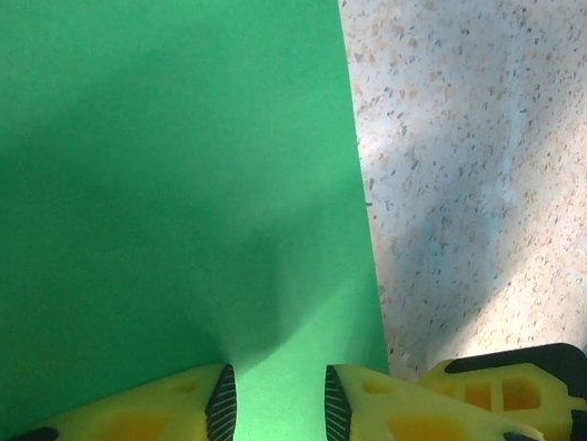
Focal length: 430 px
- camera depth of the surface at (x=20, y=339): 0.061m.
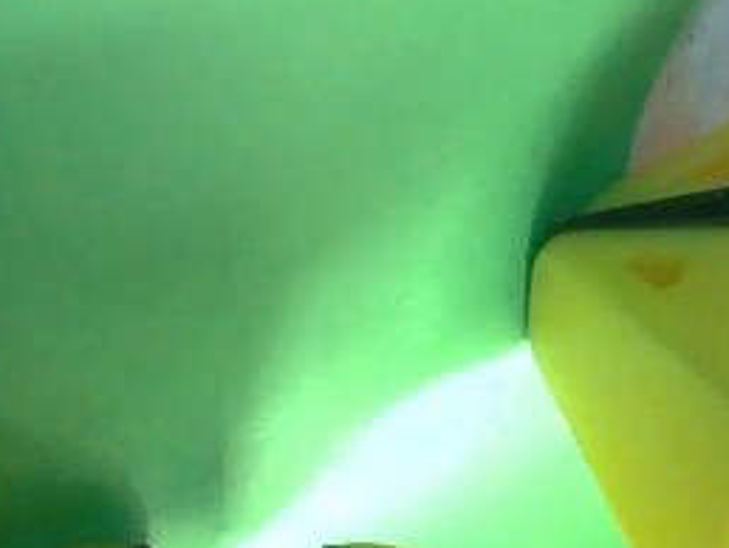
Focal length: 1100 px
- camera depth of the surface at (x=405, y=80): 0.089m.
